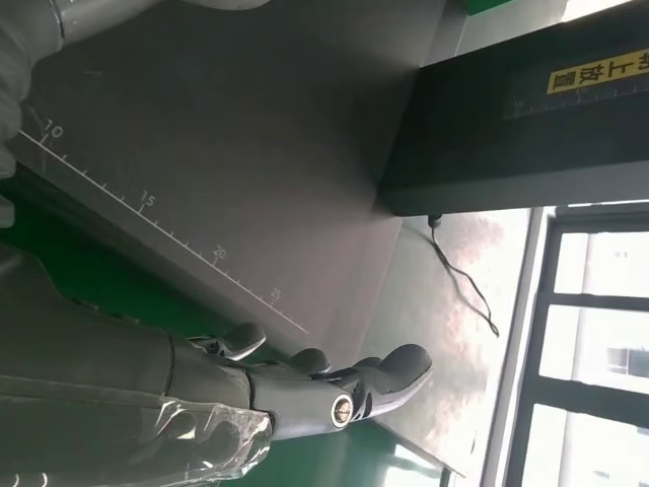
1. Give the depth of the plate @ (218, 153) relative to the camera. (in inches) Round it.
9
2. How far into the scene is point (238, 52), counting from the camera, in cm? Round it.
25
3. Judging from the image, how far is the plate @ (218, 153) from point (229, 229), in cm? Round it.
4
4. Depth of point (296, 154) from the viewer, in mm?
282
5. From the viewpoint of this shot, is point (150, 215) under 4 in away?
no
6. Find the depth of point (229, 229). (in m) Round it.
0.24
